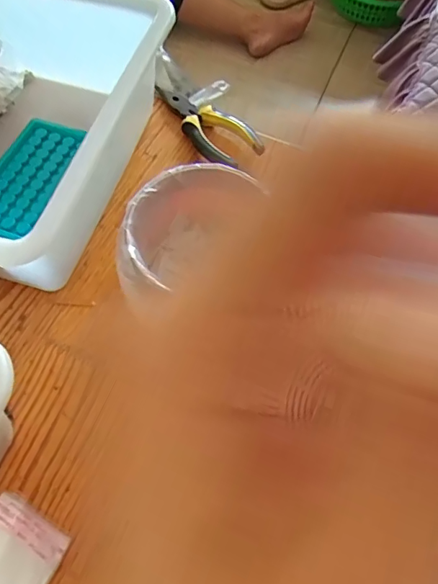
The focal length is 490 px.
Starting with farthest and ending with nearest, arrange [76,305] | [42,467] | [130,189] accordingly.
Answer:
[130,189], [76,305], [42,467]

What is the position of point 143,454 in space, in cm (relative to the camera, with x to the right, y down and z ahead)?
(-5.8, 12.3, 38.5)

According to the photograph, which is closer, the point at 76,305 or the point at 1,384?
the point at 1,384

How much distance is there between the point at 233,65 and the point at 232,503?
47.25 inches

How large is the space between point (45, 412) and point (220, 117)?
31.8cm

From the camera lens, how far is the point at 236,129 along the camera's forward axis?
1.583ft

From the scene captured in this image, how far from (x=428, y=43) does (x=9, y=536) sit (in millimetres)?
813

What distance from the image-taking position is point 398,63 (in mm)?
785

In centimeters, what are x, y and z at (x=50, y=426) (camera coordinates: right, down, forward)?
(-12.9, 10.1, 37.9)

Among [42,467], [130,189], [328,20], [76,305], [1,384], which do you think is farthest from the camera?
[328,20]

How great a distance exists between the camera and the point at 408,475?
37.7 cm

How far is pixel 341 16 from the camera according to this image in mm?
1331

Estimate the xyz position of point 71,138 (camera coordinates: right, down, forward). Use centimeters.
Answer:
(-14.4, -15.0, 46.4)

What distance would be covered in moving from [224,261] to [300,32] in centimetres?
111.9

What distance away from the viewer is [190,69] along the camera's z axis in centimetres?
134.1

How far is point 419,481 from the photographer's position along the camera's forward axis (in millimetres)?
374

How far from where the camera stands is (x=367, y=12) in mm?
1277

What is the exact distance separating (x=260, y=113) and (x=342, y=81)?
242 millimetres

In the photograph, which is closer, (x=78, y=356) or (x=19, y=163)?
(x=78, y=356)

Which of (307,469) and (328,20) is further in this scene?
(328,20)

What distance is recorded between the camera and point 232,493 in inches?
14.83

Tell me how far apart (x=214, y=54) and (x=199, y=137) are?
0.943 m

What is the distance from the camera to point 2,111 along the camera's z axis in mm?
485
